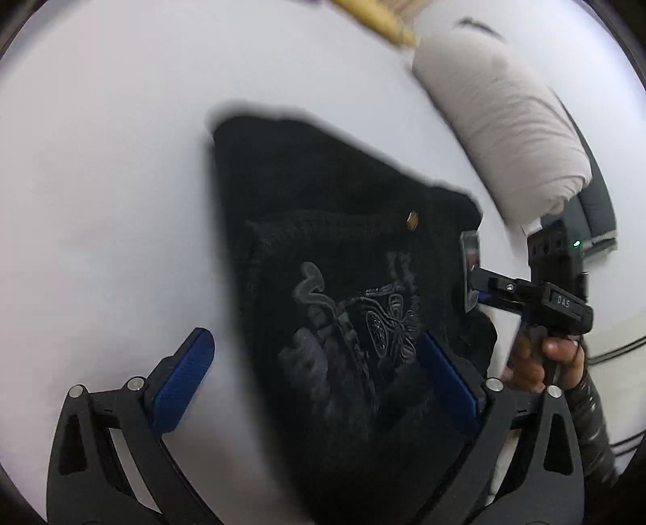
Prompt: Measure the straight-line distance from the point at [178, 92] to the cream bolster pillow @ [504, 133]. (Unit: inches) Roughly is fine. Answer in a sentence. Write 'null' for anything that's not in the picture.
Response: A string stretched from the point at [178, 92] to the cream bolster pillow @ [504, 133] would measure 26 inches.

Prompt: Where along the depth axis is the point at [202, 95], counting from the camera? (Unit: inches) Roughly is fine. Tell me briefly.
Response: The depth of the point at [202, 95] is 10 inches.

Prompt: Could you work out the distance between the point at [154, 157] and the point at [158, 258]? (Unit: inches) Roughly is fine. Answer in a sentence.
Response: Between the point at [154, 157] and the point at [158, 258], the distance is 4 inches.

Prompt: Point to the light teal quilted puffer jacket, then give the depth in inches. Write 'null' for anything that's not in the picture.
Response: null

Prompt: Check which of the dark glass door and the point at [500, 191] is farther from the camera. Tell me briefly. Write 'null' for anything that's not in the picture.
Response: null

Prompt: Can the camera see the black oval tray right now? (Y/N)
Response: N.

